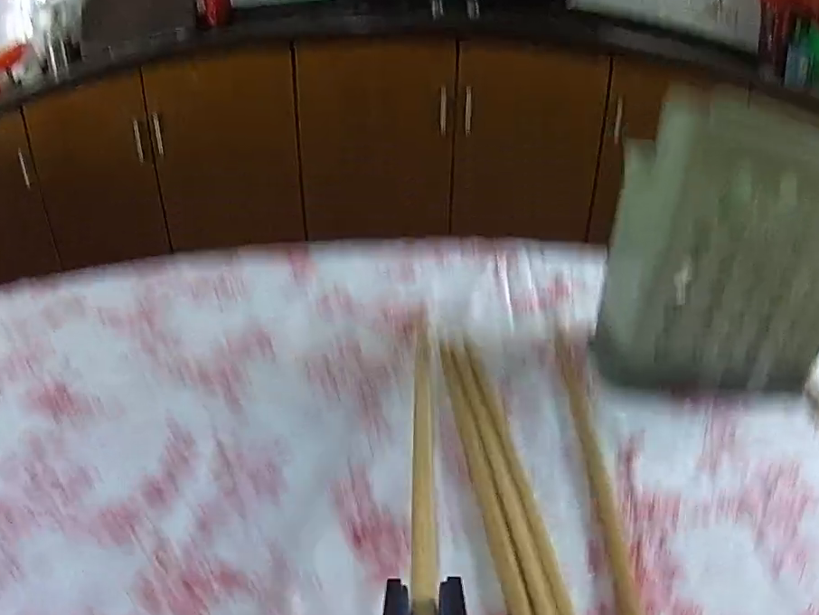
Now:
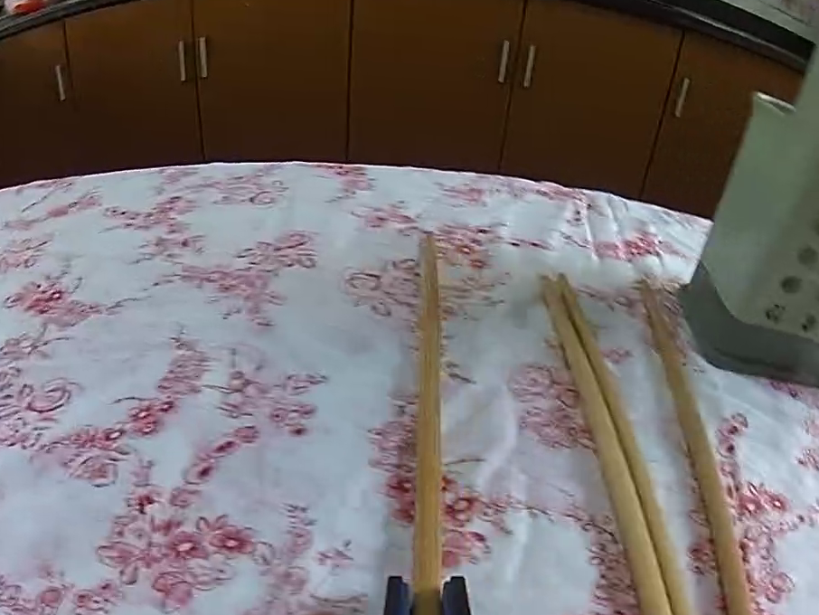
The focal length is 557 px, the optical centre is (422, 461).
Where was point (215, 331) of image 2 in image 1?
[199, 415]
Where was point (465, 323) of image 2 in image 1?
[401, 386]
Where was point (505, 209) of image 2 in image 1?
[432, 276]
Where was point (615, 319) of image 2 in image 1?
[526, 364]
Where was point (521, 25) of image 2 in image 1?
[456, 71]
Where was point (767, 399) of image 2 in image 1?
[667, 413]
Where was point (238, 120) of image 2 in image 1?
[196, 192]
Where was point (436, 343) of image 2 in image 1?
[379, 406]
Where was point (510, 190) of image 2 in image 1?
[437, 256]
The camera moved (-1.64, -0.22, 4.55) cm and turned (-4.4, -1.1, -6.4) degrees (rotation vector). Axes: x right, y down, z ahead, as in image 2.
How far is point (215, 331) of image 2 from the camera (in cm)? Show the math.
In image 1: (199, 415)
Lens distortion: too large to triangulate
Depth by eye ≈ 18.2 cm
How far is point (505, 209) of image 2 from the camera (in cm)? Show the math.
In image 1: (432, 276)
Lens distortion: too large to triangulate
Depth by eye ≈ 26.0 cm
